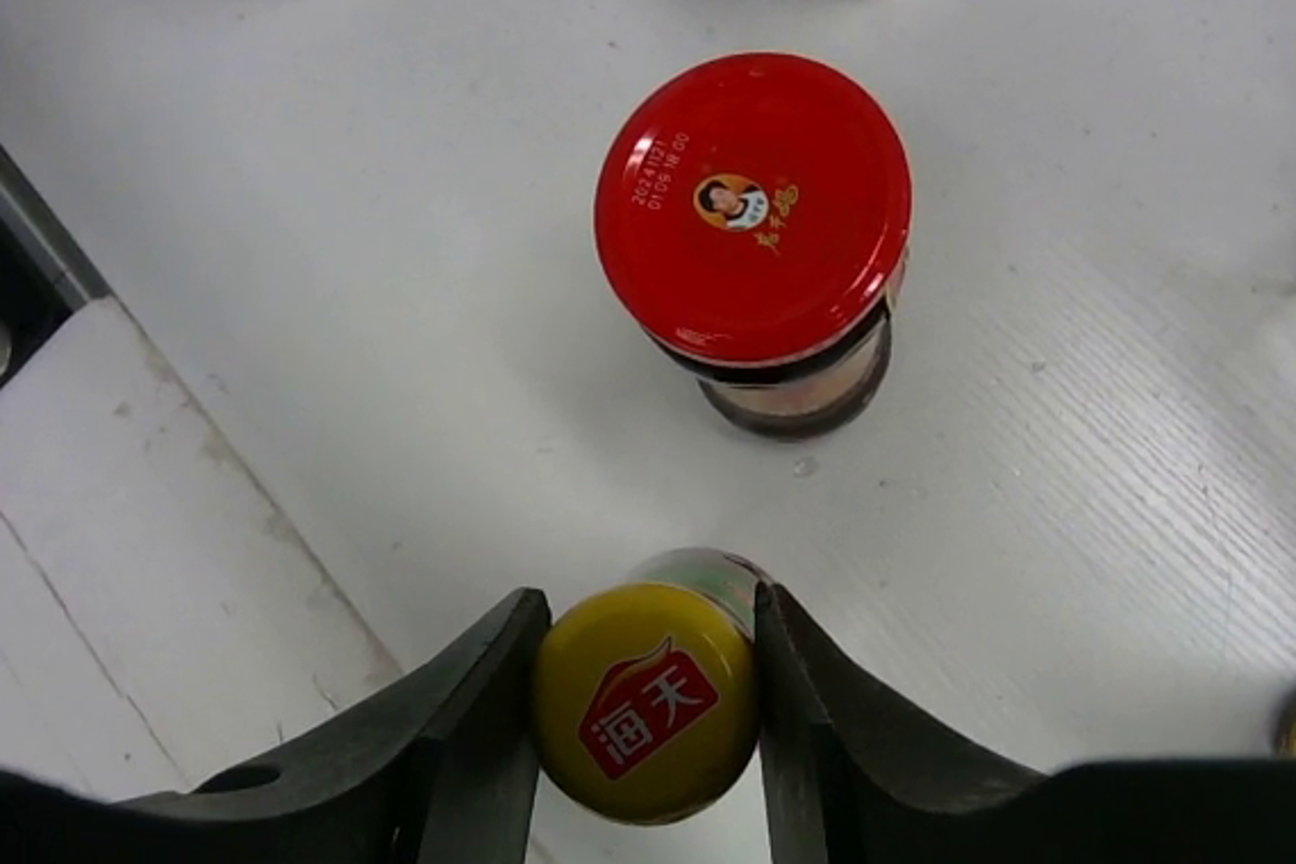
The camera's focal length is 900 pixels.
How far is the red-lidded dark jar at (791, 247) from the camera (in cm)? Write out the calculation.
Physical span ≈ 6.3 cm
Edge pixels: (597, 216), (903, 265)
Apparent span = √((903 − 597)² + (265 − 216)²) = 310 px
Distance = focal length × physical span ÷ apparent span = 900 × 6.3 ÷ 310 = 18.3 cm
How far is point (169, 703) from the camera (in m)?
0.348
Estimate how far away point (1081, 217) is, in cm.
29.8
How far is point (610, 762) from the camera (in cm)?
11.8
